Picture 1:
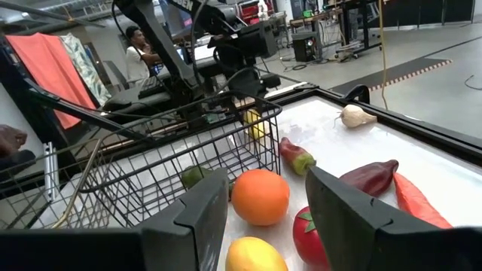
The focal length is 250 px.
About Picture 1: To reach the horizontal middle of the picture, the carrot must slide left.
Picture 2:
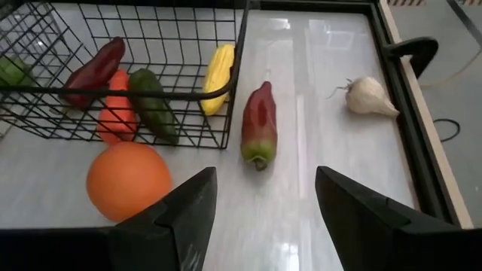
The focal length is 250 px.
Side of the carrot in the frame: left.
